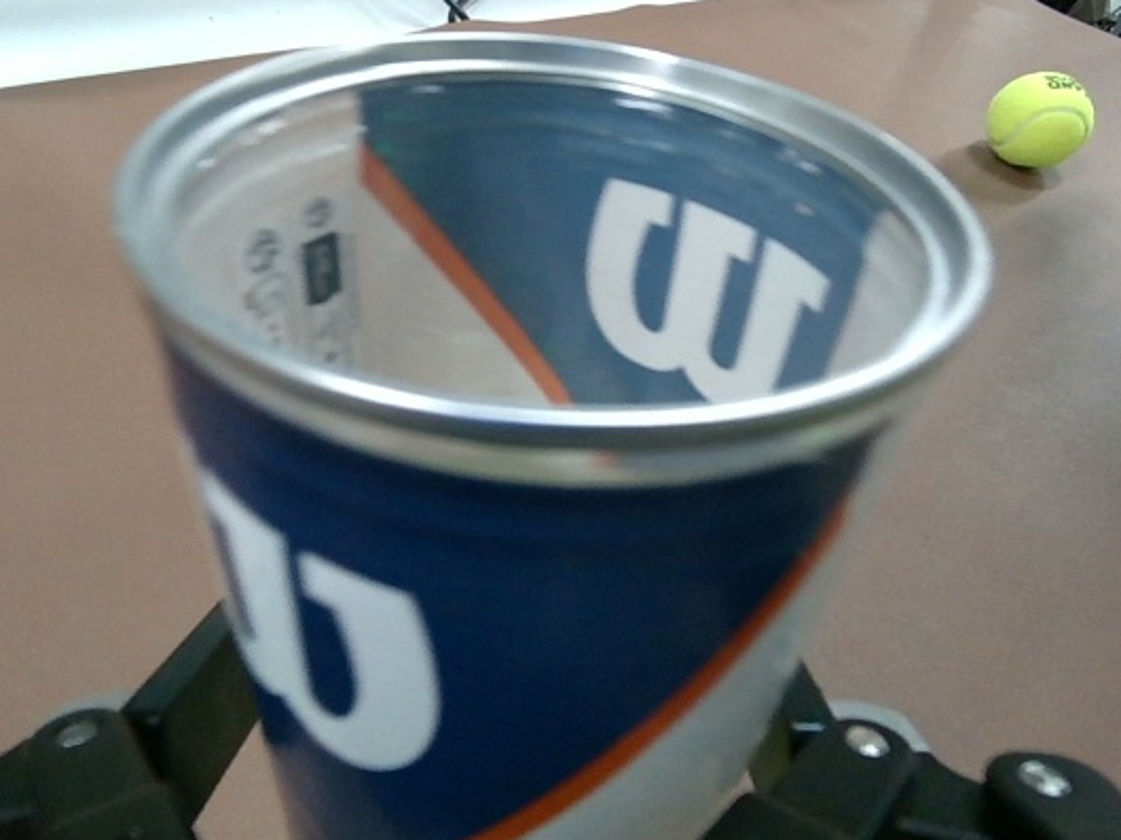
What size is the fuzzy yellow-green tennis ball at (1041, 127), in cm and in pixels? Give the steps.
True size ≈ 6.6 cm
Opposite edges: (1041, 72), (1041, 168)
Size in the image = 168 − 72 = 96 px
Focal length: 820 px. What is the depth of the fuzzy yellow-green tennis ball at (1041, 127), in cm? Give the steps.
Distance = focal length × true size / size in the image = 820 × 6.6 / 96 = 56.4 cm
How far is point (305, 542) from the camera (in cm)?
8.3
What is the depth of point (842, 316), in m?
0.119
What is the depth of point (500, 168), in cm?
13.6
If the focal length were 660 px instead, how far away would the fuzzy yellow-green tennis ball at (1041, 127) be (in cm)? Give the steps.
Distance = focal length × true size / size in the image = 660 × 6.6 / 96 = 45.4 cm
